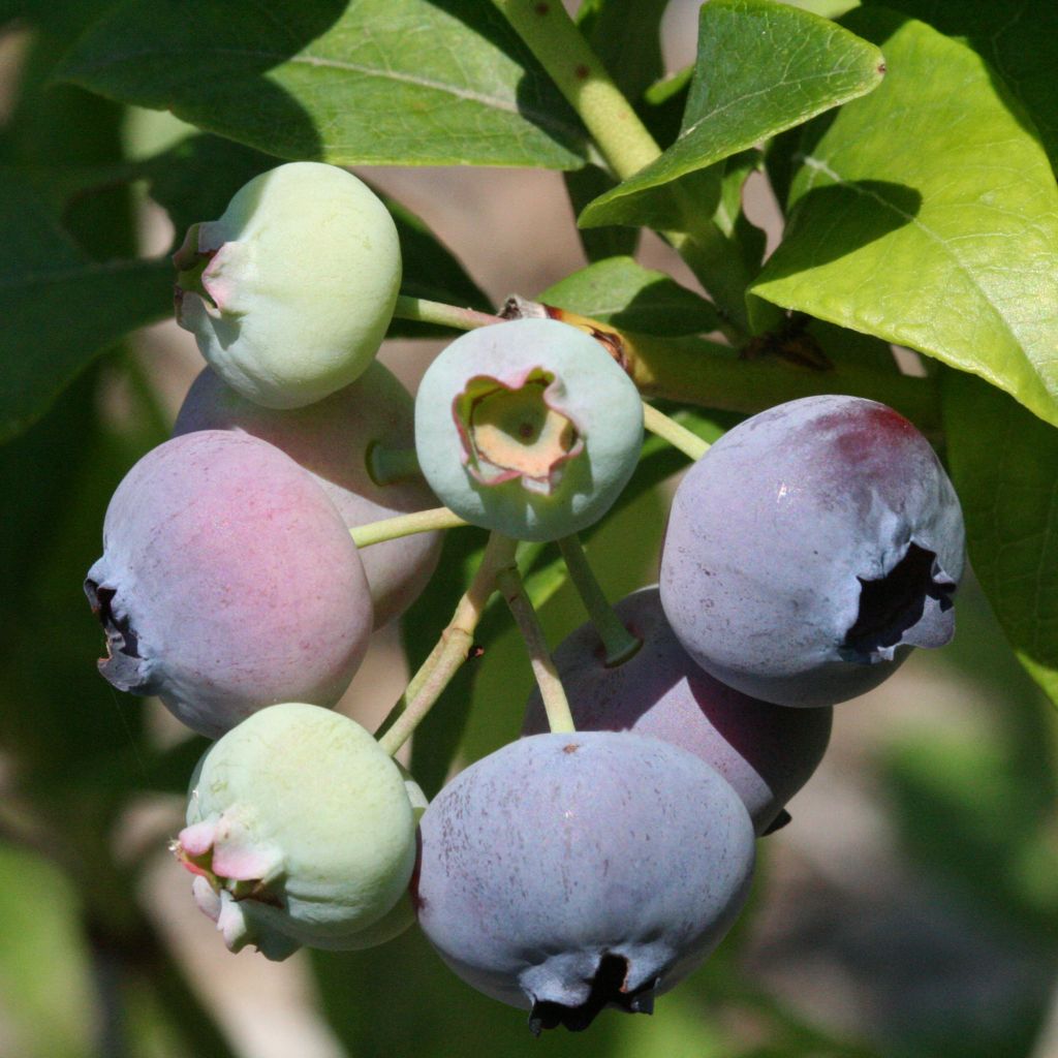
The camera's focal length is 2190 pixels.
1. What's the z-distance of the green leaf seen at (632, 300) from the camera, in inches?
5.1
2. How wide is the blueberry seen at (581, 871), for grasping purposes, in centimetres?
1.6
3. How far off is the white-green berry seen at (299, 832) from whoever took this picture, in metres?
0.098
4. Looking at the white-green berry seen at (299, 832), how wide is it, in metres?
0.011
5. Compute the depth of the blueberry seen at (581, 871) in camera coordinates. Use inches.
3.8
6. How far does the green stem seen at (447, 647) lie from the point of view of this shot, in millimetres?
109
